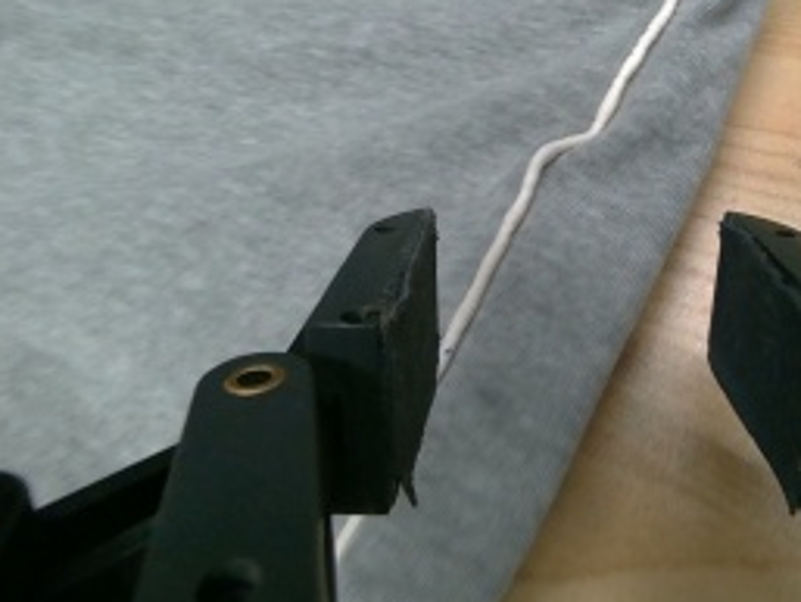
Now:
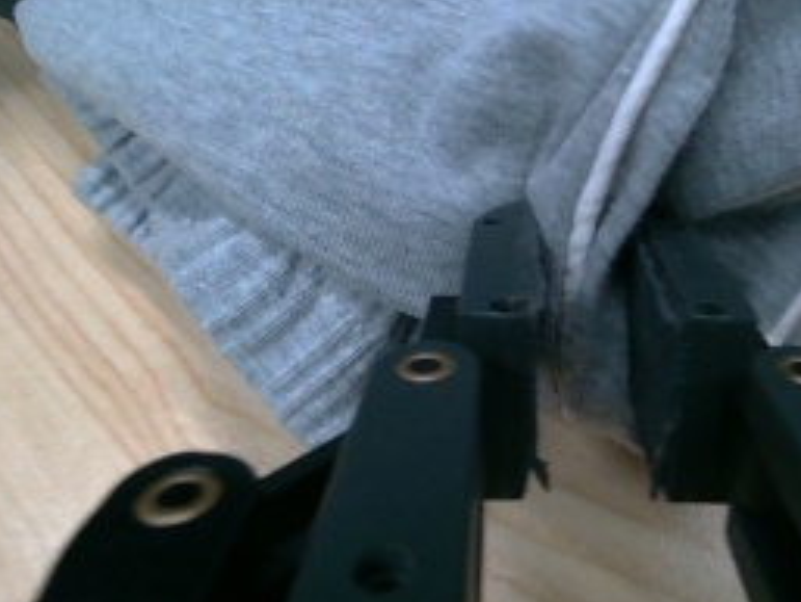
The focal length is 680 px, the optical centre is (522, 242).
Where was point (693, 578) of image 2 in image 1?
out of view
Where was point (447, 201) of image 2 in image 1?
hidden
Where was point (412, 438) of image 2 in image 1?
on the gripper
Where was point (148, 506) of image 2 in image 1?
on the gripper
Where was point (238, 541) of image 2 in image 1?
on the gripper
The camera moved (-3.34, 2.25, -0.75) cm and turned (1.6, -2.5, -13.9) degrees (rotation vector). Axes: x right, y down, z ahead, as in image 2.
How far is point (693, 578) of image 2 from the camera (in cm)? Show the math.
Match in image 1: out of view, so can't triangulate
Depth: about 11.0 cm
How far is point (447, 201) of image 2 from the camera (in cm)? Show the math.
Match in image 1: hidden, so can't triangulate
Depth: about 10.2 cm
